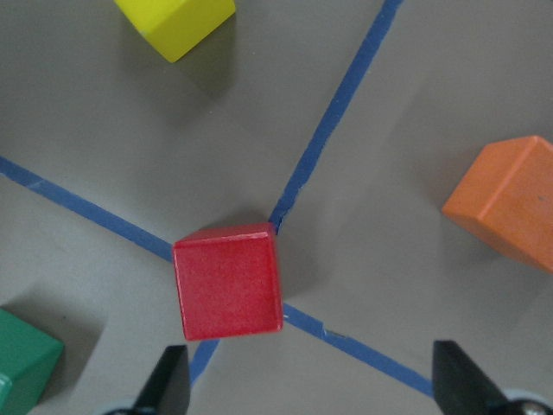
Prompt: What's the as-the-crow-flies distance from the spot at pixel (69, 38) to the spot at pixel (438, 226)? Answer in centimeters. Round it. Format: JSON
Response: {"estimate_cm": 25}

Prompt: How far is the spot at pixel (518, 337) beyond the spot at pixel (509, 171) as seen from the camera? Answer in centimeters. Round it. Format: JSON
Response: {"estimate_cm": 5}

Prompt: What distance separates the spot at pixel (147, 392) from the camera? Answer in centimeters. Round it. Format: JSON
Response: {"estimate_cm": 11}

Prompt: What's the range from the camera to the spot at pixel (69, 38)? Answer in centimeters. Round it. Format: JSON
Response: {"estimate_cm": 24}

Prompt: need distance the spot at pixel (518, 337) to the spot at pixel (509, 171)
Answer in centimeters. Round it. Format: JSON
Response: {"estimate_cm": 11}

